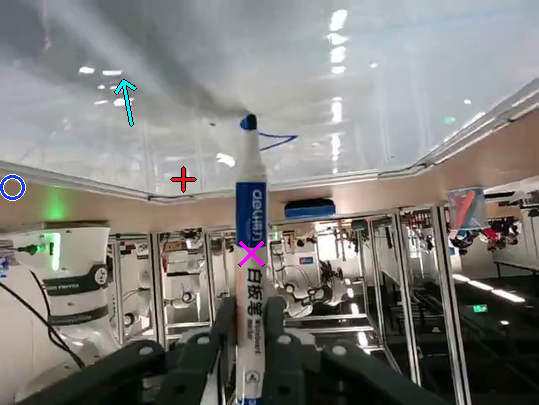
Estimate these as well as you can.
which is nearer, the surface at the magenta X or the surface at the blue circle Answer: the surface at the magenta X
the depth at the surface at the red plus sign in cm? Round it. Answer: 29 cm
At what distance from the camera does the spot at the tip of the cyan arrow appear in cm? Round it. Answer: 11 cm
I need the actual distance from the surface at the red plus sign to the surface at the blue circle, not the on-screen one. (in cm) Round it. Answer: 15 cm
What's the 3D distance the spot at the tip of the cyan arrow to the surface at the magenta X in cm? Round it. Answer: 8 cm
